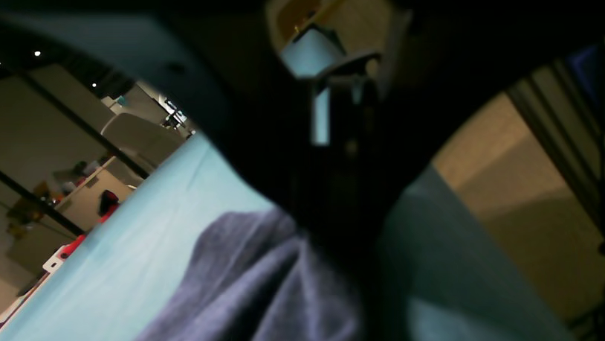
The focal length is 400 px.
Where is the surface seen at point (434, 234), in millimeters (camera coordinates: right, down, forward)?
(40, 19, 117)

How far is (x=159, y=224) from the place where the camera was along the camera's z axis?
376 millimetres

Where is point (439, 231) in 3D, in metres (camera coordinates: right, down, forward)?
(0.041, 0.018, 0.118)

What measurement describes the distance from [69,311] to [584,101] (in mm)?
628

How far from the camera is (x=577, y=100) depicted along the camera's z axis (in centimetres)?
51.1

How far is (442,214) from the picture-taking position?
126 millimetres

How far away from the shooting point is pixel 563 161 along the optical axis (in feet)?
1.839

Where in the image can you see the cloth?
[238, 331]

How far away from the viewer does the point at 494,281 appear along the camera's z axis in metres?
0.098

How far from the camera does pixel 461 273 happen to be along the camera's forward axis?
4.01 inches

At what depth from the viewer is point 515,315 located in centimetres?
8.8

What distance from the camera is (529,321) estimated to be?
0.285ft
